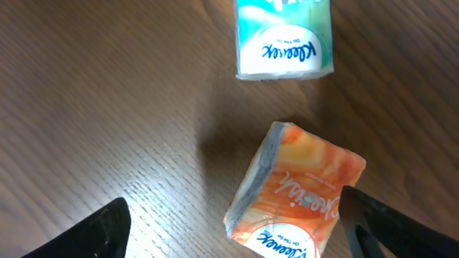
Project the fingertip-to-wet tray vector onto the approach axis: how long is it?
I can't spot any wet tray.
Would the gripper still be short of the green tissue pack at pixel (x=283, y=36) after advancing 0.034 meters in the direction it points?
yes
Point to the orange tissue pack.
(x=297, y=189)
